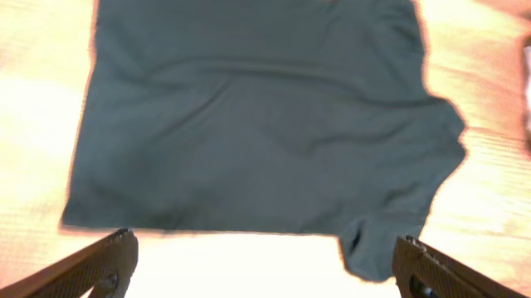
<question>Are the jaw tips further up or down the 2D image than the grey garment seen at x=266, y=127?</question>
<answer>down</answer>
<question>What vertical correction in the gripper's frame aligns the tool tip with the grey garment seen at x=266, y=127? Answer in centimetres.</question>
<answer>8.0 down</answer>
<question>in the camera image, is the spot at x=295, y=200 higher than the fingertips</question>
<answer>yes</answer>
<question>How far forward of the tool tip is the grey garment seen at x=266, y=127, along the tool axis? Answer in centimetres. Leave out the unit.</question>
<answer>32.1</answer>
